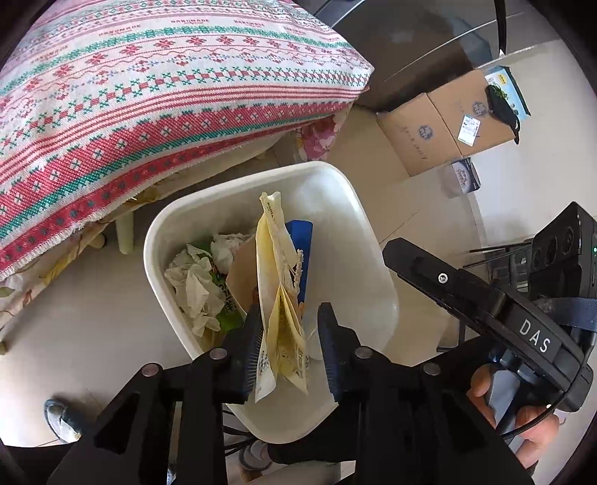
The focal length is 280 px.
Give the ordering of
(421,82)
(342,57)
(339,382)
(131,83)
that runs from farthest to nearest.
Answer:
(421,82), (342,57), (131,83), (339,382)

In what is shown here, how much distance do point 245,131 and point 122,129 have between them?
0.10 m

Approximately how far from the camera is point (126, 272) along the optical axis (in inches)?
12.67

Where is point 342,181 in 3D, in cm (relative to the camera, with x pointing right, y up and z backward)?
(5.9, 8.1, -25.8)

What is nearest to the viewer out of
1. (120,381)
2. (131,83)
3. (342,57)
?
(131,83)

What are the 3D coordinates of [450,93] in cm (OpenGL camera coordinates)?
(68.1, 67.7, -64.6)

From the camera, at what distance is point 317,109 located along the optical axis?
0.690 feet

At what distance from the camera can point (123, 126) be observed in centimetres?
8.8

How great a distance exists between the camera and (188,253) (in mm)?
202

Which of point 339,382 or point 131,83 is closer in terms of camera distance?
point 339,382

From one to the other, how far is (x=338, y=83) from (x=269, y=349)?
25.0cm

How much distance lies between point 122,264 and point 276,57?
0.38m

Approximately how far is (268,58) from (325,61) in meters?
0.08

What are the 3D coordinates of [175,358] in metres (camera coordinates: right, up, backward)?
(-0.207, -0.189, -0.345)

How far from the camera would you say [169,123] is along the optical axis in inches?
4.34

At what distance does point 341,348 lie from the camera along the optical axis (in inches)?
2.90

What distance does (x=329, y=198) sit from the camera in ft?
0.92

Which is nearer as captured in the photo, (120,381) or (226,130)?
(226,130)

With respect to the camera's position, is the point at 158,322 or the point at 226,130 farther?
the point at 158,322

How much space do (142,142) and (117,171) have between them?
0.072 ft

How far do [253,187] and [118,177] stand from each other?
108 mm

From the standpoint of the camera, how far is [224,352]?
7.1 centimetres

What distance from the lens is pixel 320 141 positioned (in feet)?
1.33
